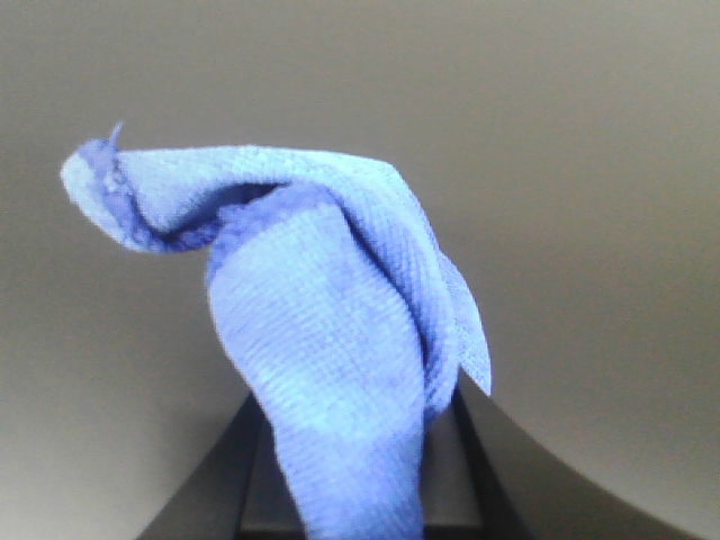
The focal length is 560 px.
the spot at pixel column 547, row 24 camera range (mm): 332
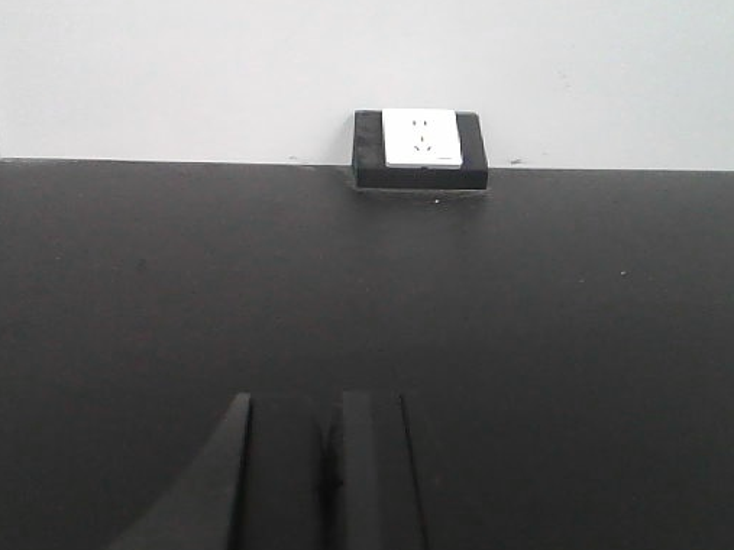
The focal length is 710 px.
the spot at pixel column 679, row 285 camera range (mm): 604
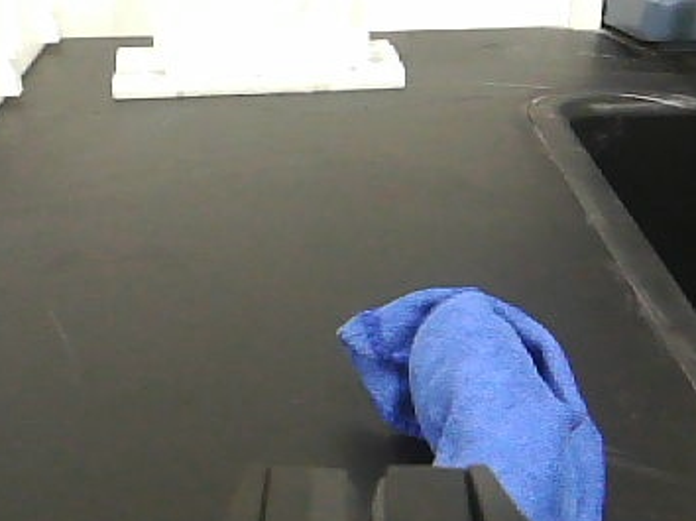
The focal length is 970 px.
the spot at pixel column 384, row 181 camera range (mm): 601
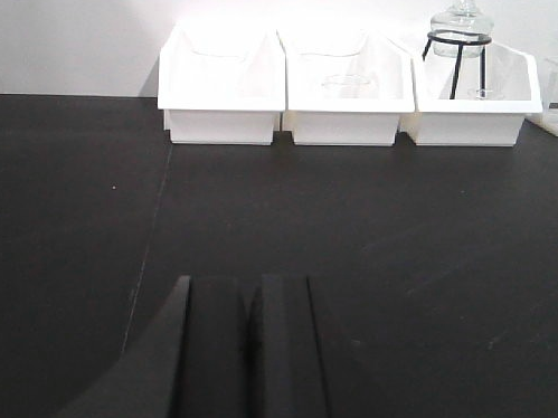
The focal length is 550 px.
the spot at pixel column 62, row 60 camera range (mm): 817
